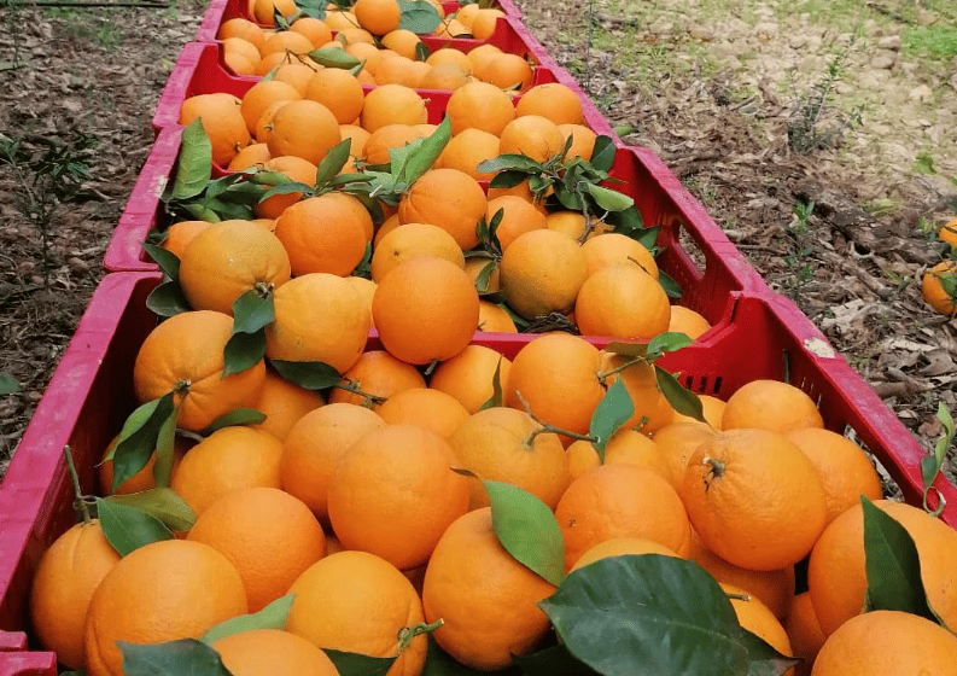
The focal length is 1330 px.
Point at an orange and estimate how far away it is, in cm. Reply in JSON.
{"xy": [483, 596], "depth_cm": 69.9}
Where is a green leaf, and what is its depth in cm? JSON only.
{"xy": [892, 566], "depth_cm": 67.8}
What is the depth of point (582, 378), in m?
0.92
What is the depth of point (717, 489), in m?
0.75
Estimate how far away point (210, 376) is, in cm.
87.5
